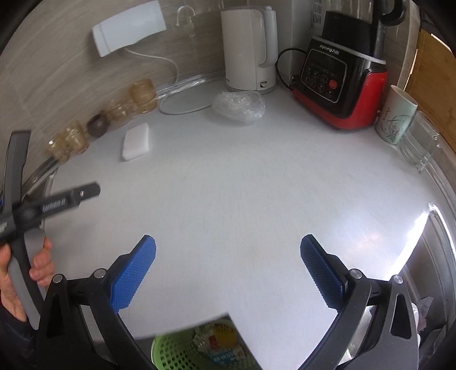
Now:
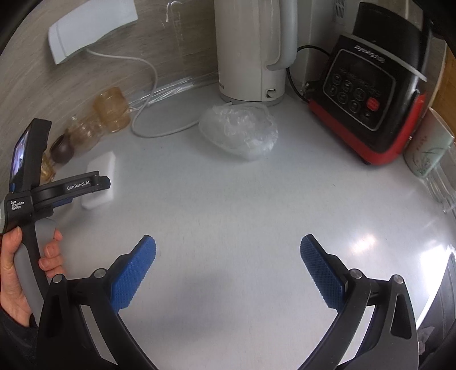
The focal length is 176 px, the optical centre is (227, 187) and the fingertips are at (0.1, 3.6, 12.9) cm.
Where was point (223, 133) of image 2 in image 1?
[229, 108]
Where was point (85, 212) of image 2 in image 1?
[123, 163]
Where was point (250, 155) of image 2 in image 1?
[247, 120]
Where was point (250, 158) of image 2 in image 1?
[247, 122]
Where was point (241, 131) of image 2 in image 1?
[241, 106]
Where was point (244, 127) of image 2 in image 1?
[243, 104]
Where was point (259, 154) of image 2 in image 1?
[253, 120]
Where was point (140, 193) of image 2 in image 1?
[169, 146]
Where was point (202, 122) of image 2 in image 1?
[214, 104]
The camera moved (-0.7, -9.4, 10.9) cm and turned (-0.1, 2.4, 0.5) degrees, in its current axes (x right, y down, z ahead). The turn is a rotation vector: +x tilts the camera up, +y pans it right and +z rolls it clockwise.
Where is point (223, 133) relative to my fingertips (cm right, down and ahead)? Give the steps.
In image 1: (229, 108)
Lens distortion: too large to triangulate
Depth: about 24.0 cm
Right of the camera: about -0.5 cm
Down from the camera: about -7.7 cm
From the fingertips = (right, down, depth) - fingertips = (-0.5, -7.7, 24.0) - (0.1, 3.6, 12.9) = (-0.6, -11.3, 11.1) cm
Between the fingers? no
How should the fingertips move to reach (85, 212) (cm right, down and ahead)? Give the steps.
In image 1: (123, 163)
Lens distortion: too large to triangulate
Depth: about 22.3 cm
Right of the camera: about -24.0 cm
Down from the camera: about 4.2 cm
From the fingertips = (right, down, depth) - fingertips = (-24.0, 4.2, 22.3) - (0.1, 3.6, 12.9) = (-24.1, 0.6, 9.4) cm
Between the fingers? no
